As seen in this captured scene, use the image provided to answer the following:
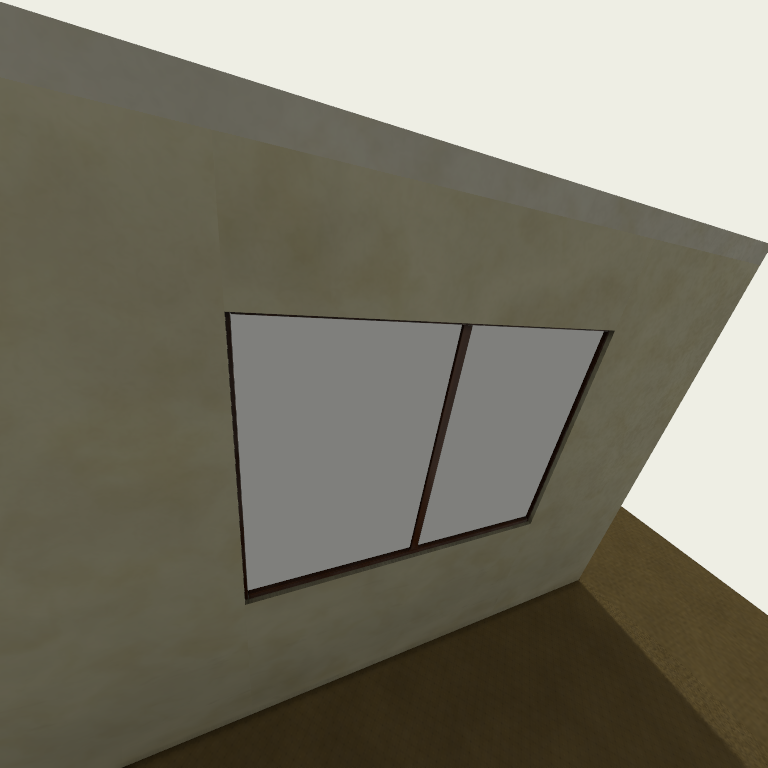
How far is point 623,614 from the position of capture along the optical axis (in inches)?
94.76

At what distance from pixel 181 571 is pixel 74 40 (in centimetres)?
138.1

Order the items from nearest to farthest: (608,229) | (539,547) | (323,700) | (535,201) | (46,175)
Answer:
(46,175) → (535,201) → (608,229) → (323,700) → (539,547)

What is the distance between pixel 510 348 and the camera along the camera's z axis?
1281 mm

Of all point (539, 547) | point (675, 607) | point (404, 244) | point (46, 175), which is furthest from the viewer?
point (675, 607)

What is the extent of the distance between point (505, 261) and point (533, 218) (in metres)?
0.155

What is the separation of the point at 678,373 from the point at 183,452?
96.78 inches

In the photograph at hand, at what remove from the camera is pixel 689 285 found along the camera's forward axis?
1.484 m

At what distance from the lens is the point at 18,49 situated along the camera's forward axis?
0.525m

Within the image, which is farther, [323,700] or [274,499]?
[323,700]

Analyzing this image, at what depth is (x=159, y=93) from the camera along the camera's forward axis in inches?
23.79

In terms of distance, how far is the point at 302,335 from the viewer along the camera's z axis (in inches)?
37.12

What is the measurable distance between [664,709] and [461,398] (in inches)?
96.05

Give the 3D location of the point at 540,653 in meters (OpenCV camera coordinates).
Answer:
(1.045, 1.800, 2.086)

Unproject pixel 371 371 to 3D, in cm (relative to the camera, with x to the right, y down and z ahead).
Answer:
(-4.3, -4.3, 108.4)

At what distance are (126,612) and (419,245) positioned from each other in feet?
5.143

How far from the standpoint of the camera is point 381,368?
1.094 metres

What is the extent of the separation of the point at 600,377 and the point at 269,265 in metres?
1.562

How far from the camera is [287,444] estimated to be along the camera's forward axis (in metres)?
1.083

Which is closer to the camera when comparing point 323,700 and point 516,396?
point 516,396

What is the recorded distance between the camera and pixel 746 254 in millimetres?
1549

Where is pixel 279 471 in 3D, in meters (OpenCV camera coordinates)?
(-0.374, 0.313, 1.117)

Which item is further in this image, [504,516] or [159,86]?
[504,516]
